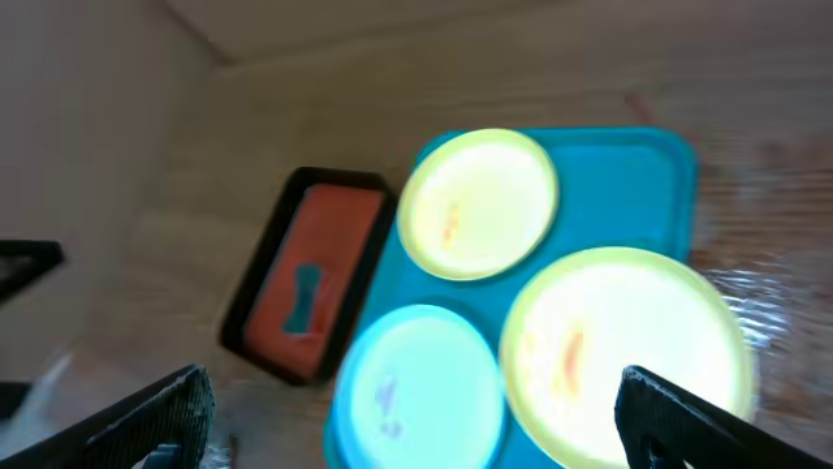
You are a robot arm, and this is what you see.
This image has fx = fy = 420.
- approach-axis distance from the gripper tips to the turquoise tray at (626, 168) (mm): 330
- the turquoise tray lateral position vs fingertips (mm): 207 to the right
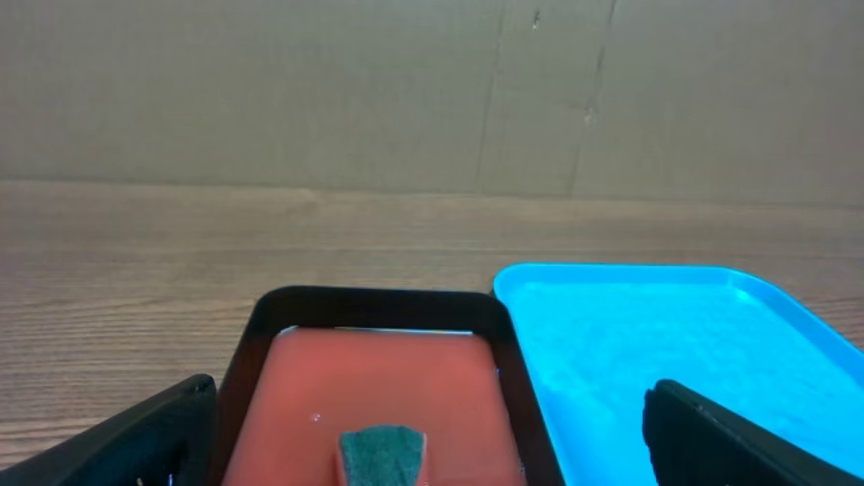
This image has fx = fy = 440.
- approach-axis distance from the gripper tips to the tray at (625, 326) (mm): 246
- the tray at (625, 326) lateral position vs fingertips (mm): 170 to the right
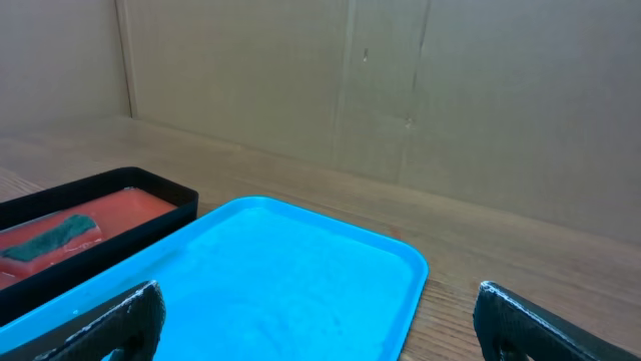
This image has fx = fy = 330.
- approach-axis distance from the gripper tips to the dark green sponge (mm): 263
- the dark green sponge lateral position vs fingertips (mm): 295 to the left
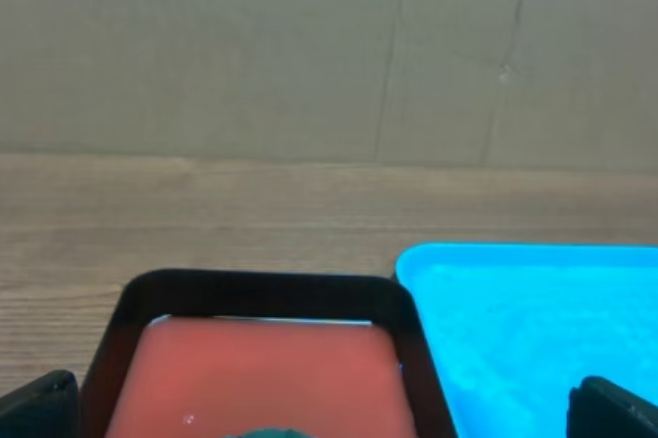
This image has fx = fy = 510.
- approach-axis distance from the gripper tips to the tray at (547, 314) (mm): 245
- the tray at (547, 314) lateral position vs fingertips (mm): 170 to the right
